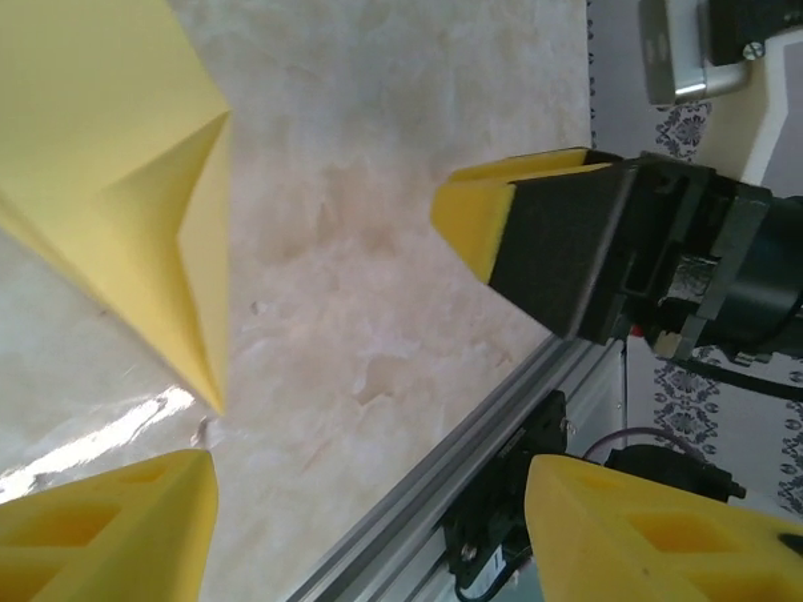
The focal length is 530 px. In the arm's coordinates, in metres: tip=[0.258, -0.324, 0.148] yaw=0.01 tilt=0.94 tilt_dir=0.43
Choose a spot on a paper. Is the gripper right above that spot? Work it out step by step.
Paper: at (91, 115)
Spot straight below the gripper: (67, 357)
Offset right in the image ≈ 0.012 m
Offset up in the image ≈ 0.081 m
Image right, in the arm's axes = (cos(yaw), sin(yaw)) = (cos(0.01), sin(0.01)) = (1.000, 0.010)
Image up, in the arm's axes = (-sin(yaw), cos(yaw)) = (-0.010, 1.000)
Move = offset right × image right + offset up × image up = 0.012 × (1.000, 0.010) + 0.081 × (-0.010, 1.000) = (0.011, 0.081) m
Target = tip + move = (0.258, -0.324) + (0.011, 0.081) = (0.269, -0.243) m
Length of the move = √(0.011² + 0.081²) = 0.082 m
Lined up (within 0.02 m)? 0.082 ≥ 0.02, so no
